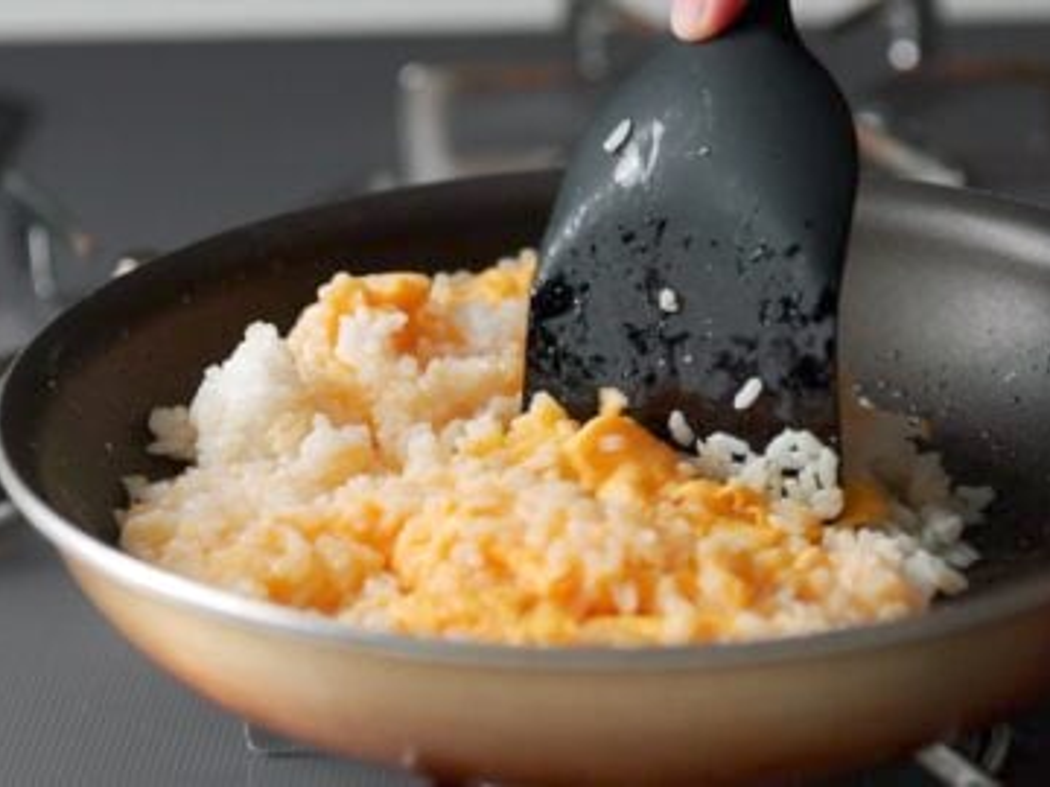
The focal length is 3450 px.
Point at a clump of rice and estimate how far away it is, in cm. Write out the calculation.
Location: (523, 494)
Edge pixels: (156, 435), (972, 558)
Span in the image = sqrt((972 - 156)^2 + (558 - 435)^2) = 825 px
Physical span ≈ 16.0 cm
Distance = focal length * physical span / span in the image = 3450 * 16.0 / 825 = 66.9 cm
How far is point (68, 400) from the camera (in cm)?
70.2
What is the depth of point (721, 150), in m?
0.69
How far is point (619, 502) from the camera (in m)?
0.66
